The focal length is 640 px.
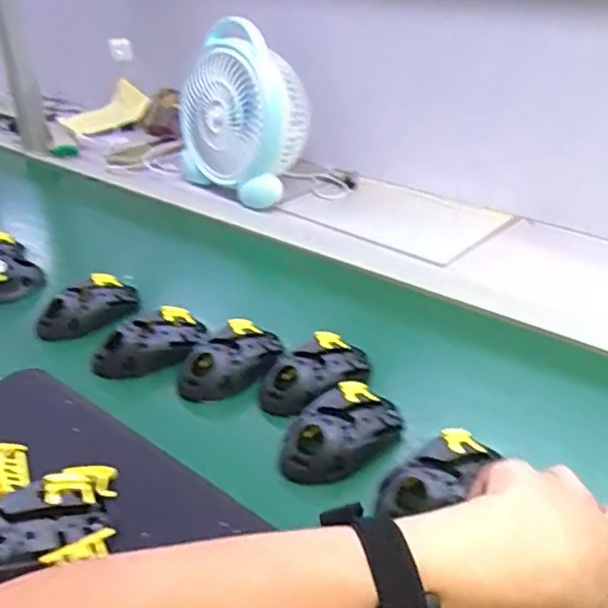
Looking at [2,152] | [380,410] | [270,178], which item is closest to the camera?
[380,410]

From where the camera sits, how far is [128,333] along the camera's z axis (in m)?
0.631

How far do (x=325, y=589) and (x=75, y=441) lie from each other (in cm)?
33.8

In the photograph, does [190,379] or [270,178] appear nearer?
[190,379]

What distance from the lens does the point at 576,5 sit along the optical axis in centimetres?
153.4

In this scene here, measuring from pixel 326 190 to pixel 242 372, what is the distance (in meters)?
0.546

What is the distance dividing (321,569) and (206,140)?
866 millimetres

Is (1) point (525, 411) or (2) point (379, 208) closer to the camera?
(1) point (525, 411)

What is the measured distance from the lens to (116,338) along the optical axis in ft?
2.075

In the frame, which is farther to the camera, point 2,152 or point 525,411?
point 2,152

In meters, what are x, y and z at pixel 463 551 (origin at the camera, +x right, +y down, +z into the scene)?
(0.073, 0.113, 0.291)

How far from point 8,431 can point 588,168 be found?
1.609 metres

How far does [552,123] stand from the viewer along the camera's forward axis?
1.731 metres

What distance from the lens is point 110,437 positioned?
54.0cm

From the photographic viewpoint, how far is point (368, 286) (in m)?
0.873

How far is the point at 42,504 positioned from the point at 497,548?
0.313 meters

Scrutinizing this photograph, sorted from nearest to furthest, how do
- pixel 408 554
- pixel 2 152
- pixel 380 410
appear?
pixel 408 554, pixel 380 410, pixel 2 152

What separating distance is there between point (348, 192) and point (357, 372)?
523 mm

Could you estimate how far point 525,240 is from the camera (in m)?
0.893

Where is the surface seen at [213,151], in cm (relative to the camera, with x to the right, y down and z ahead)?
(-14.6, -24.4, 102.7)

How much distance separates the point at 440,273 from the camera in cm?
80.7

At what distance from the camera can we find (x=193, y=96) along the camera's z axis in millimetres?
1021

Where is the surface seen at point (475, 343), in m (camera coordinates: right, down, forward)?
(0.211, 0.048, 0.786)
